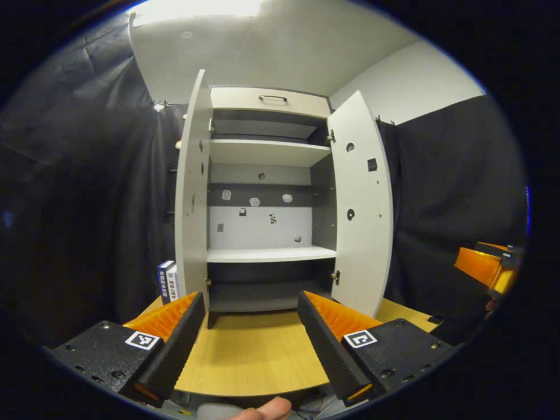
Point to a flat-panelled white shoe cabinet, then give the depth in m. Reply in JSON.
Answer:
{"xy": [265, 192], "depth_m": 0.871}

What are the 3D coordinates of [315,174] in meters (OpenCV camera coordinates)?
(0.170, -0.188, 0.859)

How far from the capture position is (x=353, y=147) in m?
0.509

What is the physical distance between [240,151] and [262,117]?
0.619 ft

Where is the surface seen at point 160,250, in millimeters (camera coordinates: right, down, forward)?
(-658, 260, 859)

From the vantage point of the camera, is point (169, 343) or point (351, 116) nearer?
point (169, 343)

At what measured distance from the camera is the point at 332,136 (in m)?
0.626

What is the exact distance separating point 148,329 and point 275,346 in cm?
55.6

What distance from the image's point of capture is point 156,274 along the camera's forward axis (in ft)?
2.757

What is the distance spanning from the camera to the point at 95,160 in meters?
0.404

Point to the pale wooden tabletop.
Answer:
(250, 356)

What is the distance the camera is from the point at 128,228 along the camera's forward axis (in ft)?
2.165

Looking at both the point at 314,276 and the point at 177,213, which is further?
the point at 314,276

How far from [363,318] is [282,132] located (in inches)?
34.88

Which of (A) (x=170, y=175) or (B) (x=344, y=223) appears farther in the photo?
(A) (x=170, y=175)

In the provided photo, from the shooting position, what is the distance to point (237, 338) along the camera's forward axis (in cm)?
47.1

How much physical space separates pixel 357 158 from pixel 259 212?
0.521 metres

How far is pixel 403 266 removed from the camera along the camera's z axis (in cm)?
96.5

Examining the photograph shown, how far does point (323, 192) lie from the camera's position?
0.774m
